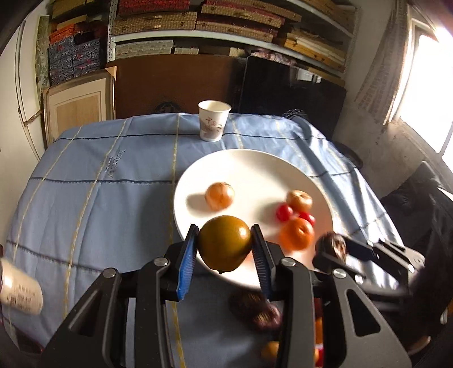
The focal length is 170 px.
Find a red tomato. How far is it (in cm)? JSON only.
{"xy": [283, 212], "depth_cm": 25.2}
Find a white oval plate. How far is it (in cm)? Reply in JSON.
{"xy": [260, 178], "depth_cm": 32.8}
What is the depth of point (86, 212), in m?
0.216
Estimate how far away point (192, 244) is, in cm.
9.8
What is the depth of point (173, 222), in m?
0.241
